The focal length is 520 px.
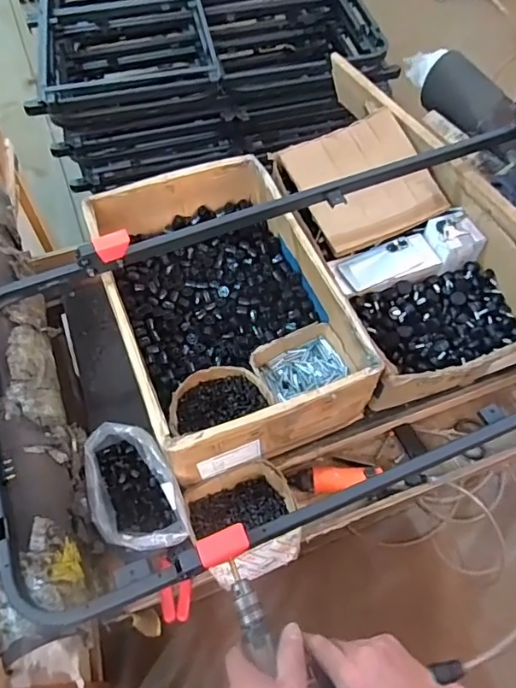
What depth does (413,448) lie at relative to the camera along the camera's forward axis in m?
0.920

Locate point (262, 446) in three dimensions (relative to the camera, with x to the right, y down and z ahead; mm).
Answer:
(7, 158, 807)

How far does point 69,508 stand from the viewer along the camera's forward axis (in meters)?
0.710

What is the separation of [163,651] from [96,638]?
178 millimetres

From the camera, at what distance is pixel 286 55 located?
2040 mm

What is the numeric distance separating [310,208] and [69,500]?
659mm

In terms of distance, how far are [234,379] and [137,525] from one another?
10.81 inches

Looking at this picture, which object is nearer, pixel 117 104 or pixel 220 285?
pixel 220 285

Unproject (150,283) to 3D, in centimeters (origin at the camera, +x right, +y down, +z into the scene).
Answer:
(-20.5, -11.6, 99.6)

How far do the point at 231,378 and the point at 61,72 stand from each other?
50.76 inches

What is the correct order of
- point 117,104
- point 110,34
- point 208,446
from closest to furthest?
1. point 208,446
2. point 117,104
3. point 110,34

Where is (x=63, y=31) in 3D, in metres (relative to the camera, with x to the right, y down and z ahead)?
(-0.641, -1.032, 1.699)

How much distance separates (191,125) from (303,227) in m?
0.858

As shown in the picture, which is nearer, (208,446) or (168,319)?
(208,446)

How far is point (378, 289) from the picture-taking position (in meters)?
0.968

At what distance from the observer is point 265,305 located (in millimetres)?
975

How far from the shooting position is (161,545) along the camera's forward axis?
752 millimetres

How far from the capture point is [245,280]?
99.9 centimetres

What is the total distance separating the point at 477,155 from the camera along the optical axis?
3.388 feet

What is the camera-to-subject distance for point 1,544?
1.959 feet

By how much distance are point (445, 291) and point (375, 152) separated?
0.318 m

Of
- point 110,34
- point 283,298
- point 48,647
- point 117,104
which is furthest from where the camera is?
point 110,34
